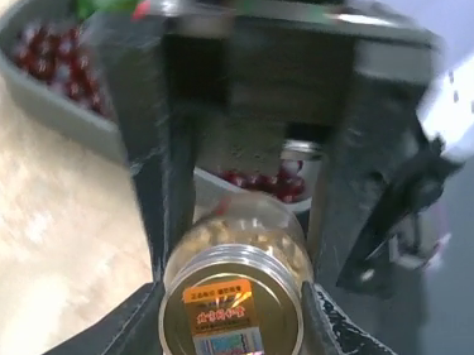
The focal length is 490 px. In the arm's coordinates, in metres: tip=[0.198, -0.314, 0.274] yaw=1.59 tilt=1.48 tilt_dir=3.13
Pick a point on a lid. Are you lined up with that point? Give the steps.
Lid: pixel (230, 322)
Spot straight below the gripper: (232, 296)
Error right in the picture ≈ -0.003 m
Error up in the picture ≈ -0.013 m
Picture right, in the arm's axes = (cos(yaw), sin(yaw)) = (cos(1.59), sin(1.59)) = (-0.019, 1.000)
Picture up, in the arm's axes = (-sin(yaw), cos(yaw)) = (-1.000, -0.019)
Move = error right · picture right + error up · picture up = -0.003 · (-0.019, 1.000) + (-0.013) · (-1.000, -0.019) = (0.013, -0.003) m
Target = tip + move = (0.198, -0.314) + (0.013, -0.003) = (0.211, -0.317) m
Length of the move = √(0.013² + (-0.003)²) = 0.013 m
Lined up (within 0.02 m)? 0.013 < 0.02, so yes
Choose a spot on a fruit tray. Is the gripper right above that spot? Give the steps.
Fruit tray: pixel (87, 120)
Spot straight below the gripper: (232, 296)
Error right in the picture ≈ -0.071 m
Error up in the picture ≈ 0.251 m
Picture right, in the arm's axes = (cos(yaw), sin(yaw)) = (cos(1.59), sin(1.59)) = (-0.019, 1.000)
Picture up, in the arm's axes = (-sin(yaw), cos(yaw)) = (-1.000, -0.019)
Move = error right · picture right + error up · picture up = -0.071 · (-0.019, 1.000) + 0.251 · (-1.000, -0.019) = (-0.250, -0.076) m
Target = tip + move = (0.198, -0.314) + (-0.250, -0.076) = (-0.052, -0.390) m
Length of the move = √((-0.250)² + (-0.076)²) = 0.261 m
Lined up (within 0.02 m)? 0.261 ≥ 0.02, so no
